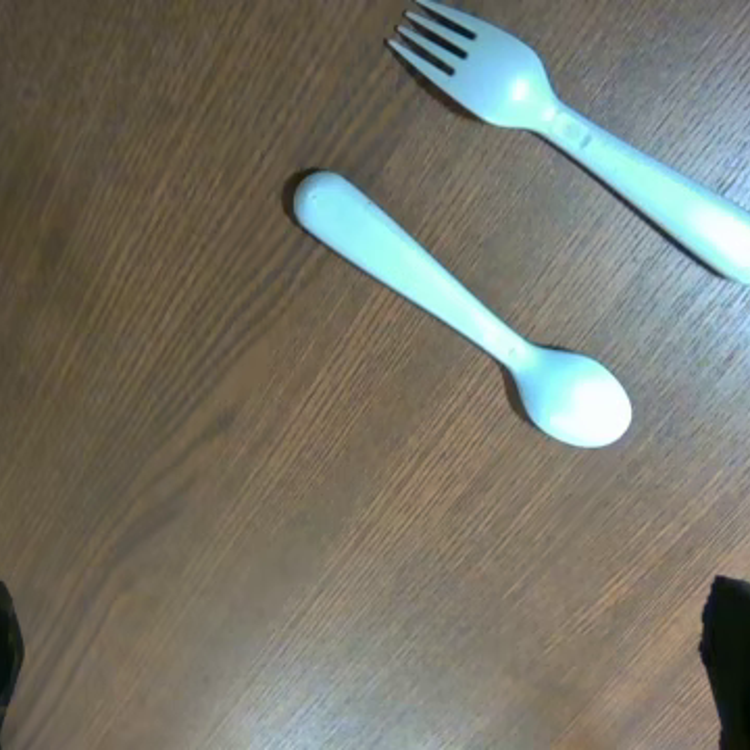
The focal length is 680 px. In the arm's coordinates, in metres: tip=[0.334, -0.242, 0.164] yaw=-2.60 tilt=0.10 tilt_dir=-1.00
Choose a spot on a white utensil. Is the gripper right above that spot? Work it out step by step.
White utensil: at (573, 396)
Spot straight below the gripper: (348, 316)
Gap right in the image ≈ 0.087 m
Gap up in the image ≈ -0.029 m
Image right, in the arm's axes = (cos(yaw), sin(yaw)) = (cos(-2.60), sin(-2.60)) = (-0.857, -0.516)
Image up, in the arm's axes = (-sin(yaw), cos(yaw)) = (0.516, -0.857)
Move = gap right × image right + gap up × image up = 0.087 × (-0.857, -0.516) + (-0.029) × (0.516, -0.857) = (-0.090, -0.020) m
Target = tip + move = (0.334, -0.242) + (-0.090, -0.020) = (0.244, -0.262) m
Distance to move = √((-0.090)² + (-0.020)²) = 0.092 m
Lined up (within 0.02 m)? 0.092 ≥ 0.02, so no
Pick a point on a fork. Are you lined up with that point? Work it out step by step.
Fork: at (490, 76)
Spot straight below the gripper: (348, 316)
Gap right in the image ≈ 0.046 m
Gap up in the image ≈ 0.083 m
Image right, in the arm's axes = (cos(yaw), sin(yaw)) = (cos(-2.60), sin(-2.60)) = (-0.857, -0.516)
Image up, in the arm's axes = (-sin(yaw), cos(yaw)) = (0.516, -0.857)
Move = gap right × image right + gap up × image up = 0.046 × (-0.857, -0.516) + 0.083 × (0.516, -0.857) = (0.003, -0.095) m
Target = tip + move = (0.334, -0.242) + (0.003, -0.095) = (0.337, -0.337) m
Distance to move = √(0.003² + (-0.095)²) = 0.095 m
Lined up (within 0.02 m)? 0.095 ≥ 0.02, so no
